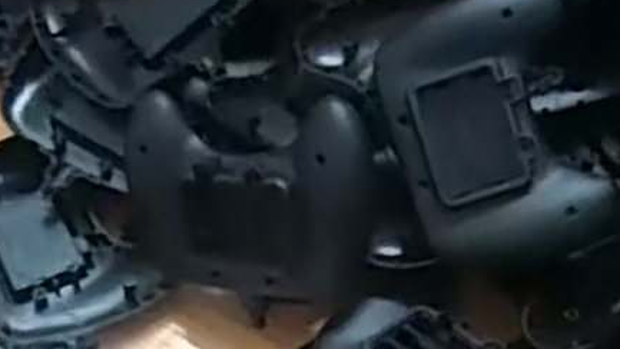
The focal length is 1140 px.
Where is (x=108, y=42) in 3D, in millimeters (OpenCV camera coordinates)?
(-103, -68, 586)

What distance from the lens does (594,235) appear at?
50.2cm

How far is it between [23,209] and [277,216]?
155 millimetres

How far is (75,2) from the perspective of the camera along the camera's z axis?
1.958 feet

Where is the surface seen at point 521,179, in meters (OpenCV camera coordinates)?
(0.093, 0.002, 0.497)

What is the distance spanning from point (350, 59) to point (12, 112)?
0.181 meters

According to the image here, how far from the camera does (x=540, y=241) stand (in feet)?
1.644

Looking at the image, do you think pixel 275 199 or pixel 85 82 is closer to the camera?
pixel 275 199

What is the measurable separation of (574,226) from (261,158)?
0.470 feet

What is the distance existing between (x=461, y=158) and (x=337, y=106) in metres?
0.060

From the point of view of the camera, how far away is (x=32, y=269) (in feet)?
1.869

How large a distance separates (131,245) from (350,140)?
0.146m

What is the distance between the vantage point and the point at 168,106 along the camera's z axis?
1.772 feet

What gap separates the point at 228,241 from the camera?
52.2cm

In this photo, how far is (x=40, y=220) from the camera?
1.928ft

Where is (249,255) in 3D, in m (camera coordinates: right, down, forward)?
(-0.027, 0.036, 0.521)

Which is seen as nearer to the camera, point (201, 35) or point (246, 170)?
point (246, 170)

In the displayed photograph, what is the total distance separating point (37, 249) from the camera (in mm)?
577

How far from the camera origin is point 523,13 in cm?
49.6

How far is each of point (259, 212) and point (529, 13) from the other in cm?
14.8

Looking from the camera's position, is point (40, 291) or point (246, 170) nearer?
point (246, 170)
